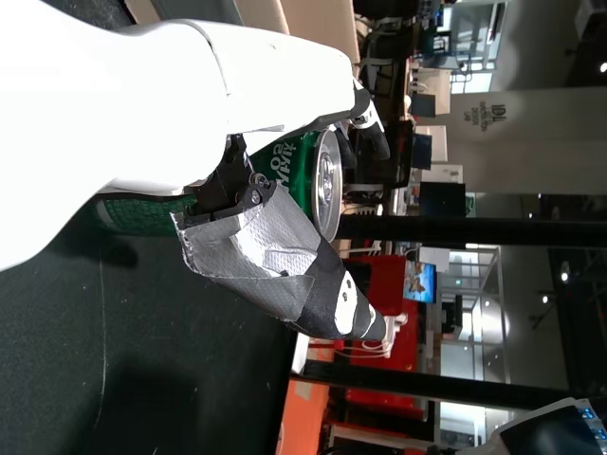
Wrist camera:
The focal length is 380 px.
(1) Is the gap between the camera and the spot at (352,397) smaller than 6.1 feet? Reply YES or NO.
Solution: NO
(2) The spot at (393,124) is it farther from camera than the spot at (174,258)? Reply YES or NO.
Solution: YES
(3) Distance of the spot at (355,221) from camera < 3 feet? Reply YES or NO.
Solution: YES
